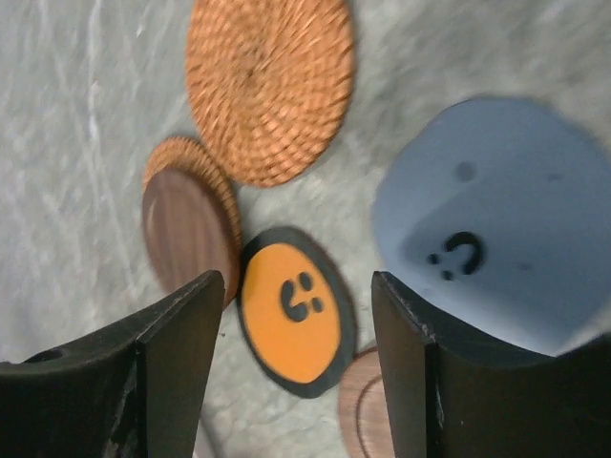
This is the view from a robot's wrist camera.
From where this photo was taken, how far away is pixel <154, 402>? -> 3.4 inches
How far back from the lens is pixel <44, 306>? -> 20.4 inches
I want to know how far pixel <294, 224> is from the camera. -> 7.9 inches
